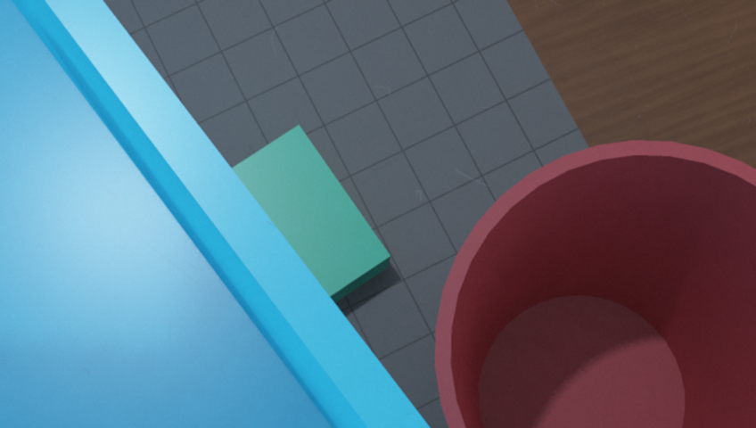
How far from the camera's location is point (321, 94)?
0.362m

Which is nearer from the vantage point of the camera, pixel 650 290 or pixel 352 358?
pixel 352 358

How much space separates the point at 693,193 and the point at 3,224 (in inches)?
7.09

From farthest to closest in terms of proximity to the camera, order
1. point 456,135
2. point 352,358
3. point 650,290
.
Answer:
point 456,135 → point 650,290 → point 352,358

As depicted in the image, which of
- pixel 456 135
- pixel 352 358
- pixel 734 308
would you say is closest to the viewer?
pixel 352 358

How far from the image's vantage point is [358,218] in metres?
0.340

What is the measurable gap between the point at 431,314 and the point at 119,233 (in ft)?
0.278

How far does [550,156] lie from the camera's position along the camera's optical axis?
359 millimetres

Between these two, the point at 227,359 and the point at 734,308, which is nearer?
the point at 734,308

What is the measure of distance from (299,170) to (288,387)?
56 mm

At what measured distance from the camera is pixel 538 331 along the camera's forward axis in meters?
0.344

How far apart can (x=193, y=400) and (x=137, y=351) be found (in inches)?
0.76

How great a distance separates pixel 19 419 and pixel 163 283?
50mm

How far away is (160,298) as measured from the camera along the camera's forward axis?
0.346 metres

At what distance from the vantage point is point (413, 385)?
0.345 meters

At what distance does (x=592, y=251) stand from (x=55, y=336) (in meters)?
0.139

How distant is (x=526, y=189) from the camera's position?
0.260 meters

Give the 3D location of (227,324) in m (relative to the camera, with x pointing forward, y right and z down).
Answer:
(0.345, -0.039, 0.028)

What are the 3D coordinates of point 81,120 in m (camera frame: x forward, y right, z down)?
(0.357, -0.079, -0.025)

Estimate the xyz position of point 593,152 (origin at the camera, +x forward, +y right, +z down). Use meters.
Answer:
(0.262, 0.042, -0.012)

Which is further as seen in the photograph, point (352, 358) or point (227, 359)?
point (227, 359)

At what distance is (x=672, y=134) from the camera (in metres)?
1.297

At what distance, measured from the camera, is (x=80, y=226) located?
35.0 cm
